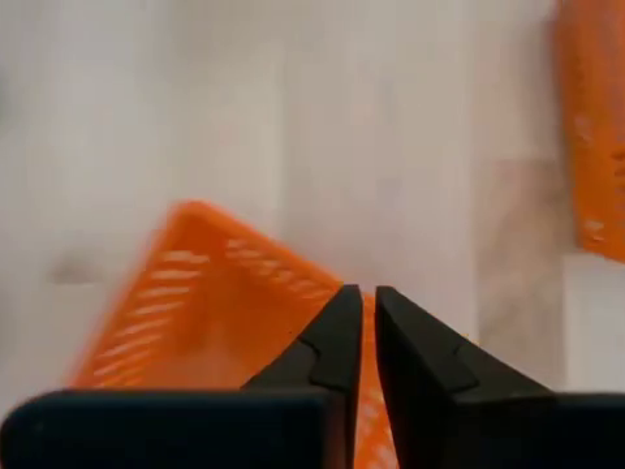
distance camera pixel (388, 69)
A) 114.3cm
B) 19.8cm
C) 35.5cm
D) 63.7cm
B
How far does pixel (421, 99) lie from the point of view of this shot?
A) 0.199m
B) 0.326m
A
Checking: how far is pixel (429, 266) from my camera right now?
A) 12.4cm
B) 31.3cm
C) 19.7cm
C
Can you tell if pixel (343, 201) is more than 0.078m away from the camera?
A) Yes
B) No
A
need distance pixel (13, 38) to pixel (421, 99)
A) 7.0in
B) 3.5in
A
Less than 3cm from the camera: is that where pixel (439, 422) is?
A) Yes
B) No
B
